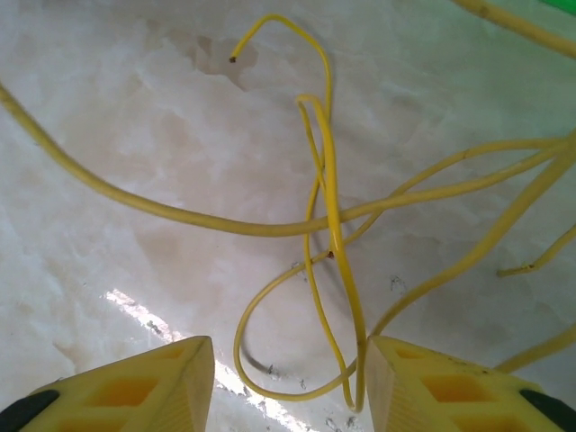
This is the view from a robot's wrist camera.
**Which would the camera see as farther away: the surface at (x=41, y=396) or the surface at (x=202, y=373)?**
the surface at (x=202, y=373)

**Estimate the distance between the camera and the surface at (x=357, y=274). (in cm)**
18.2 centimeters

**the depth at the surface at (x=418, y=239) (cm)?**
17.9 centimeters

**Give me the depth of the surface at (x=130, y=211). (in cm)**
20.2 centimeters

**So how far away from us is the surface at (x=448, y=335) in this picture (cm)?**
17.2 centimeters

**Give the 3D distance separating the surface at (x=357, y=274) and the surface at (x=429, y=337). (in cm)**
4.6 centimeters

**What distance is the surface at (x=429, y=337) from the camera at (cm)?**
17.3 centimeters

